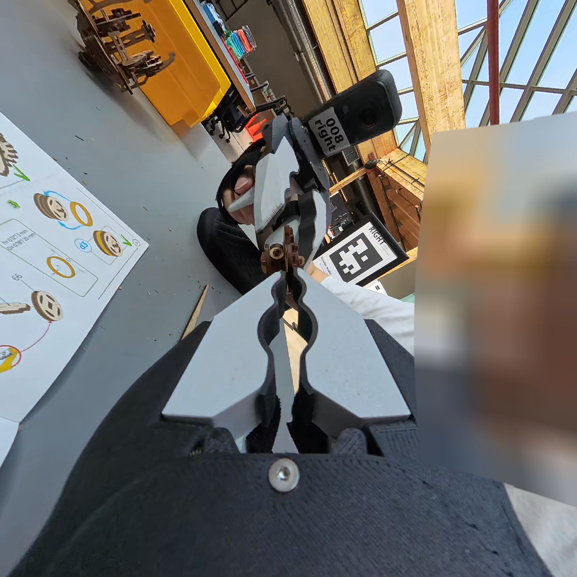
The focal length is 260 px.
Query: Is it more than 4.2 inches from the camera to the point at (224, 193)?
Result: Yes.
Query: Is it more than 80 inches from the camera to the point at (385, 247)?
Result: No.
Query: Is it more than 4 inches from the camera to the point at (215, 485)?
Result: No.
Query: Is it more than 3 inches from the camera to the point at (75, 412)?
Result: Yes.
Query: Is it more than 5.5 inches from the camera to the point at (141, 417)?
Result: No.
